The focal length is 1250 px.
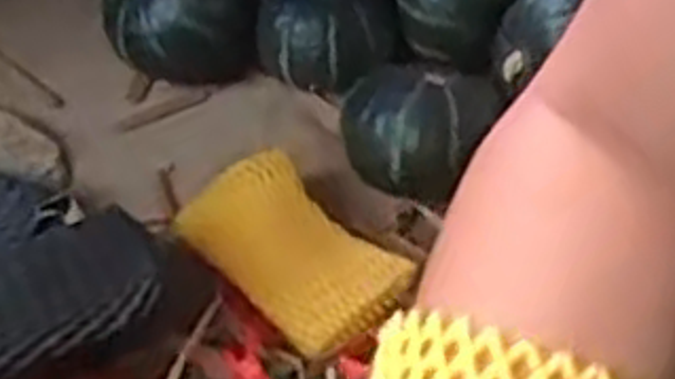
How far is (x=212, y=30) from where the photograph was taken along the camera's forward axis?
2.317 ft

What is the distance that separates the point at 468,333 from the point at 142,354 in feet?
0.852

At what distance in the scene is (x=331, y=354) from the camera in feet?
1.908

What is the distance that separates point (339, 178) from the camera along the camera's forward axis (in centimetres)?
69.5

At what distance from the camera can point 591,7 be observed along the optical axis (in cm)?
38.2

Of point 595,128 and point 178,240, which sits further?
point 178,240

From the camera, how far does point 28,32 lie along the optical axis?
76.3cm

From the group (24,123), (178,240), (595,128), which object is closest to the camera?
(595,128)

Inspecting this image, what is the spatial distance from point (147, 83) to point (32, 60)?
68 millimetres

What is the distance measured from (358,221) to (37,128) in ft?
0.618

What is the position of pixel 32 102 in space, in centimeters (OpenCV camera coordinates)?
(-17.1, -5.0, 72.8)

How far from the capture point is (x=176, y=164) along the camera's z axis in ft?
2.338

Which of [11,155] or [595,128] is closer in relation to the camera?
[595,128]

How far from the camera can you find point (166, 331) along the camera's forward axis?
1.948ft

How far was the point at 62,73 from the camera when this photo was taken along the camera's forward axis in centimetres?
74.4

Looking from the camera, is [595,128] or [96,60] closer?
[595,128]

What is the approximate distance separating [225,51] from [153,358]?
8.02 inches

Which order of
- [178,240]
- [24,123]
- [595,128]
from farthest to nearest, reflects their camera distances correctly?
[24,123] → [178,240] → [595,128]

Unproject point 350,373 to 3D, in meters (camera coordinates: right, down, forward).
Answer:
(0.006, 0.081, 0.563)

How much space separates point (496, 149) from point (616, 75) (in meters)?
0.055

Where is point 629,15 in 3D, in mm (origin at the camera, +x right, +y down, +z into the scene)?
(84, -50, 353)

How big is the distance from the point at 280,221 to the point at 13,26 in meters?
0.234

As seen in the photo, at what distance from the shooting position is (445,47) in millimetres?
721
